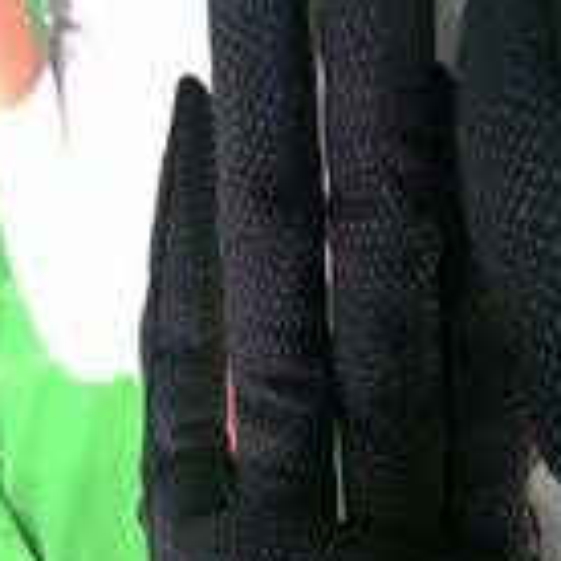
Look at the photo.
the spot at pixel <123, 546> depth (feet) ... 4.5
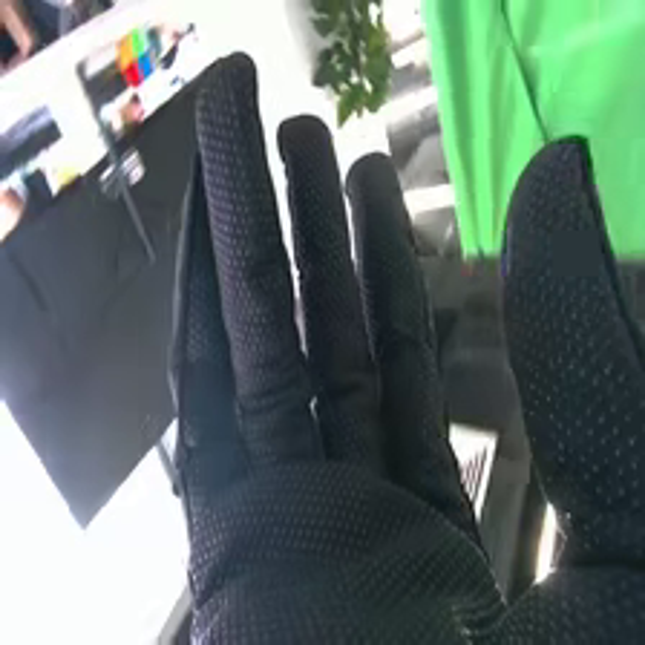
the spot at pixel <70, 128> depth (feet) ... 1.9
